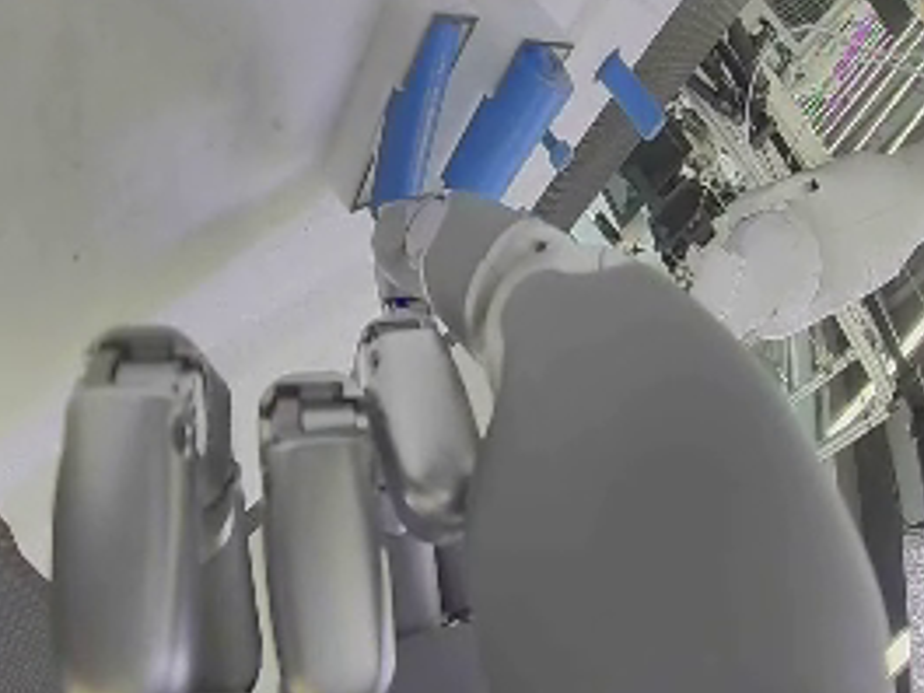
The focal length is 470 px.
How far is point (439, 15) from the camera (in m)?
0.096
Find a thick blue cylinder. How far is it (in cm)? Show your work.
Pixel: (509, 127)
Edge pixels: (485, 105), (540, 142)
Apparent size = sqrt((540 - 485)^2 + (142 - 105)^2) = 66 px
Real size ≈ 2.0 cm
Depth = focal length * real size / apparent size = 470 * 2.0 / 66 = 14.2 cm
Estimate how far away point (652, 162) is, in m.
1.638
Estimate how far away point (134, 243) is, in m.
0.079
